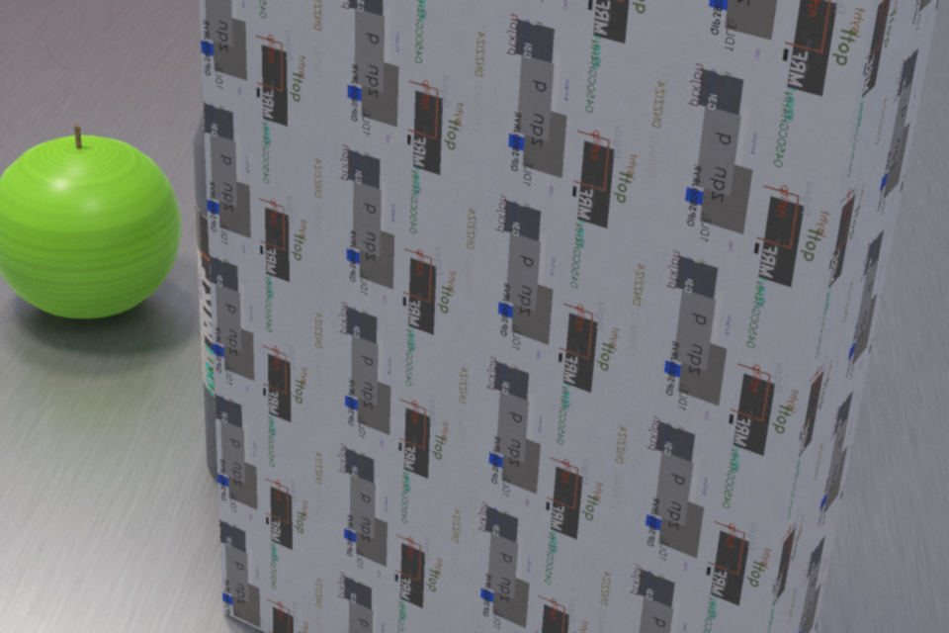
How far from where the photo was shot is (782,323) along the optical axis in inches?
16.95

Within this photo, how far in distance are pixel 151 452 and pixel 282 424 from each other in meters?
0.154

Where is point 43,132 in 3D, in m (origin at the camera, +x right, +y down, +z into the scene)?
(-0.229, -0.098, 0.921)

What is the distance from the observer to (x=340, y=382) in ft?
1.715

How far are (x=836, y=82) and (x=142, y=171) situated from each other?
41.1 centimetres

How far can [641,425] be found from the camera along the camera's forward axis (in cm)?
46.8

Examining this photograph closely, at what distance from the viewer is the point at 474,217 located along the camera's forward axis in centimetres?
46.8

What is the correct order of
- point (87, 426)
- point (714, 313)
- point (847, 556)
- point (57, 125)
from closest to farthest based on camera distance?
point (714, 313) → point (847, 556) → point (87, 426) → point (57, 125)

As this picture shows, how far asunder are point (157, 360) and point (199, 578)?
0.476 ft

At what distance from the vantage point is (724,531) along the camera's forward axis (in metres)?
0.469

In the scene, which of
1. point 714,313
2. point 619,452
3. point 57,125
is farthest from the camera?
point 57,125

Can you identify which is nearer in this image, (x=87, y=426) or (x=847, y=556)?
(x=847, y=556)

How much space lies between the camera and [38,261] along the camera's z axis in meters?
0.721

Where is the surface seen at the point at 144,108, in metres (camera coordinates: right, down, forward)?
(-0.181, -0.114, 0.952)

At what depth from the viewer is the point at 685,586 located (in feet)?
1.591

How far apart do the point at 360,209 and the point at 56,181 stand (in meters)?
0.274

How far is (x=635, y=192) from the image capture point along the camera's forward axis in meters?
0.437

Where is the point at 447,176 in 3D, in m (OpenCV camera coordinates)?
(-0.007, -0.038, 0.467)

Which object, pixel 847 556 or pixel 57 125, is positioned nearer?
pixel 847 556

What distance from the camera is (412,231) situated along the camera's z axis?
482mm

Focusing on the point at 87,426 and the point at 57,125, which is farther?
the point at 57,125

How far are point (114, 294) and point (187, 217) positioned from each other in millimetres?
121

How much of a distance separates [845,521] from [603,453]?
0.217 m
